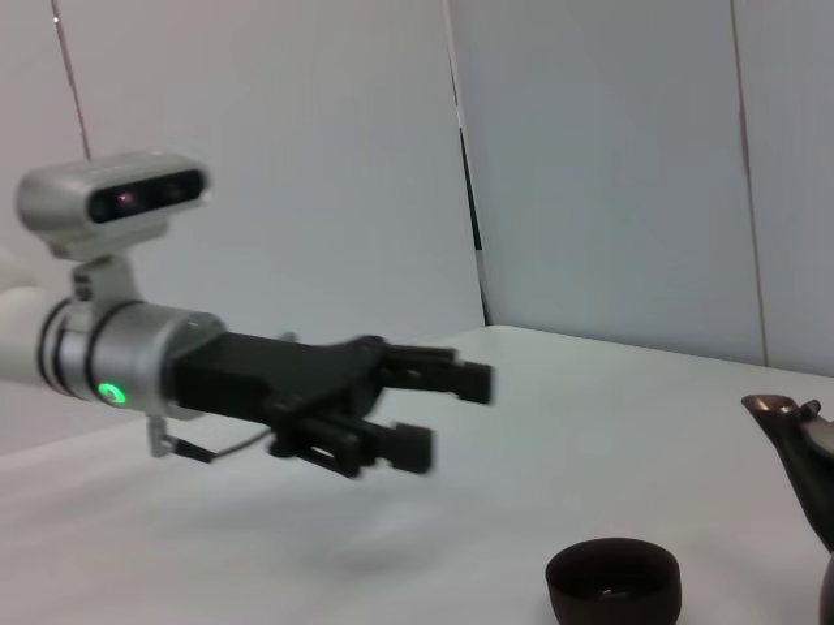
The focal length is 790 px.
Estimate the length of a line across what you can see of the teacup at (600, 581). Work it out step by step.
Real span: about 5.0 cm
Edges: (546, 581), (680, 581)
Span in pixels = 680 - 546 = 134 px
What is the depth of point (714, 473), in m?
0.470
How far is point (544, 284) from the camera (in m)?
0.915
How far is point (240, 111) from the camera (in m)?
0.842
